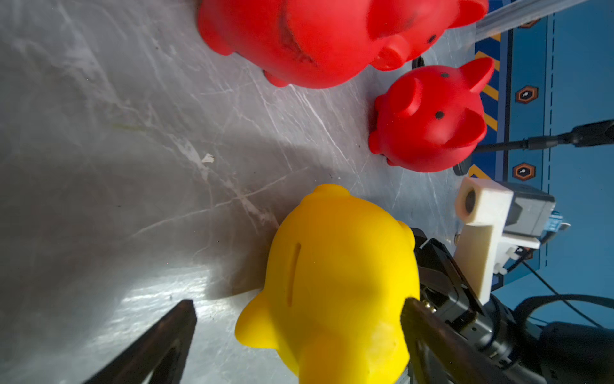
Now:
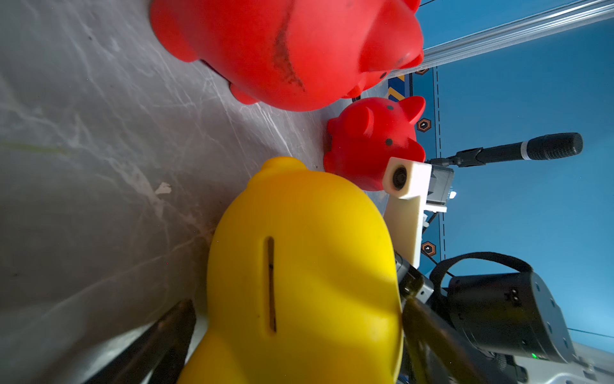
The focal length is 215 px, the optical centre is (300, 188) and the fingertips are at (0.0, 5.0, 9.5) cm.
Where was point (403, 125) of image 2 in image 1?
[462, 94]
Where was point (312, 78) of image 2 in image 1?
[321, 53]
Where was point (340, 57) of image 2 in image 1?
[345, 28]
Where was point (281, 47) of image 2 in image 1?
[284, 29]
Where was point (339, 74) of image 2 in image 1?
[348, 45]
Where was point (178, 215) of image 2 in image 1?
[219, 180]
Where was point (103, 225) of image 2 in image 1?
[167, 181]
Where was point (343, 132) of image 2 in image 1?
[387, 109]
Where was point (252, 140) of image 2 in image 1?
[286, 120]
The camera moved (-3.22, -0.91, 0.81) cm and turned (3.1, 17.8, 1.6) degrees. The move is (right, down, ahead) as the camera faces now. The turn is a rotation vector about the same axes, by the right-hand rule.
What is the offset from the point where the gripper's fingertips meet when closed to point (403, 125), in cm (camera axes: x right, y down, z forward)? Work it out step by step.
In image 1: (462, 94)
Lens distortion: small
Without the rotation = (462, 94) rotated by (-3.1, -17.8, -1.6) degrees = (371, 118)
Disparity in x = 371 − 403 = -32 px
Pixels from centre = 371 − 300 = 71 px
Depth = (focal length × move right − pixels from centre × move ahead) ÷ disparity = (215 × (-3.22) − 71 × 0.81) ÷ (-32) = (-692.3 − 57.51) ÷ (-32) = -749.81 ÷ (-32) = 23.4 cm
Right of the camera ≈ 11.3 cm
Down from the camera ≈ -6.5 cm
Offset = (right, down, depth) − fingertips = (11.3, -6.5, 23.4) − (0.0, 5.0, 9.5) = (11.3, -11.5, 13.9) cm
Is that point where the fingertips would close? no
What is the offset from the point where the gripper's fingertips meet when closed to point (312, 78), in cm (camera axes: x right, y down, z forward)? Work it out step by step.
In image 1: (321, 53)
Lens distortion: small
Without the rotation = (321, 53) rotated by (-3.1, -17.8, -1.6) degrees = (250, 67)
Disparity in x = 250 − 312 = -62 px
Pixels from centre = 250 − 300 = -50 px
Depth = (focal length × move right − pixels from centre × move ahead) ÷ disparity = (215 × (-3.22) − (-50) × 0.81) ÷ (-62) = (-692.3 − (-40.5)) ÷ (-62) = -651.8 ÷ (-62) = 10.5 cm
Right of the camera ≈ 0.6 cm
Down from the camera ≈ -5.0 cm
Offset = (right, down, depth) − fingertips = (0.6, -5.0, 10.5) − (0.0, 5.0, 9.5) = (0.6, -10.0, 1.0) cm
Is that point where the fingertips would close? no
